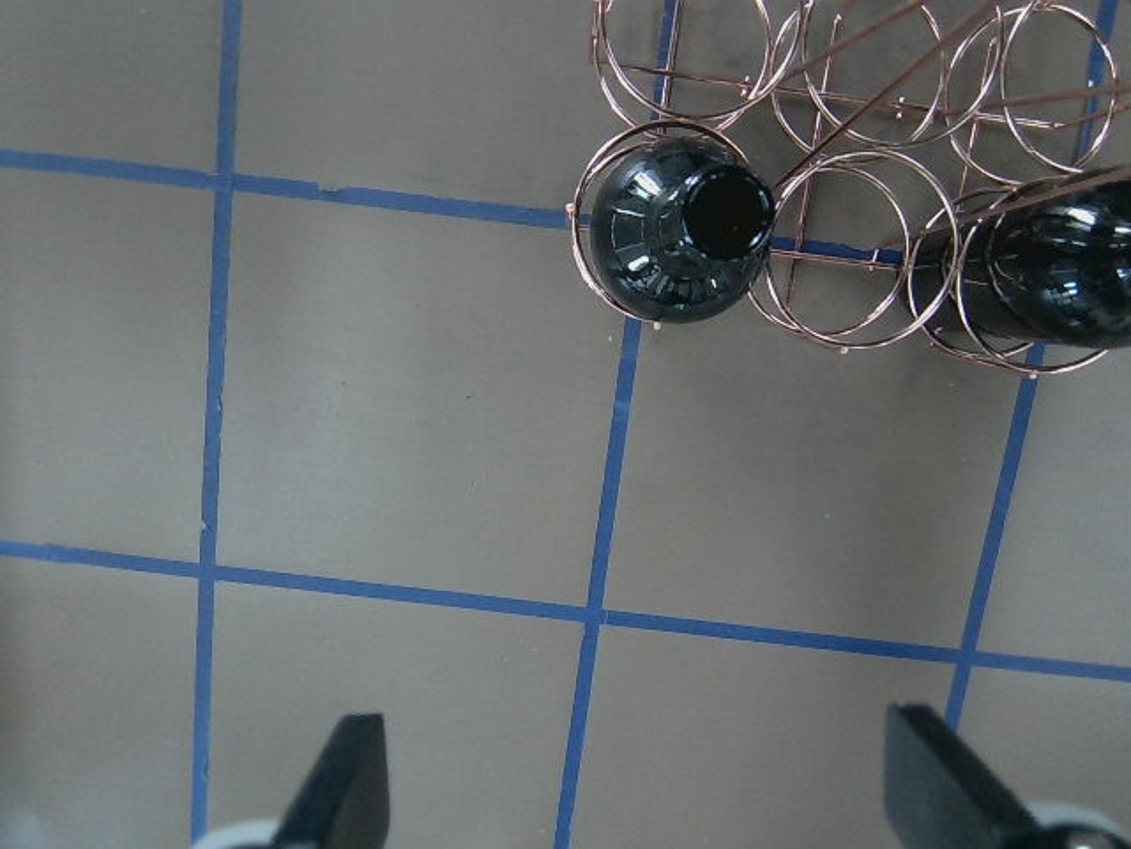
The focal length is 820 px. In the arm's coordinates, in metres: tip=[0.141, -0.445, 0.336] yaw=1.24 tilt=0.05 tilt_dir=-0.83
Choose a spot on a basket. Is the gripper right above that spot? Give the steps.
Basket: at (847, 105)
Where the gripper would land: (603, 444)
Error right in the picture ≈ 0.140 m
Error up in the picture ≈ 0.193 m
Picture right, in the arm's axes = (cos(yaw), sin(yaw)) = (cos(1.24), sin(1.24)) = (0.325, 0.946)
Picture up, in the arm's axes = (-sin(yaw), cos(yaw)) = (-0.946, 0.325)
Move = error right × picture right + error up × picture up = 0.140 × (0.325, 0.946) + 0.193 × (-0.946, 0.325) = (-0.137, 0.195) m
New position = tip + move = (0.141, -0.445) + (-0.137, 0.195) = (0.004, -0.250) m
Distance to move = √((-0.137)² + 0.195²) = 0.238 m
Lined up (within 0.02 m)? 0.238 ≥ 0.02, so no
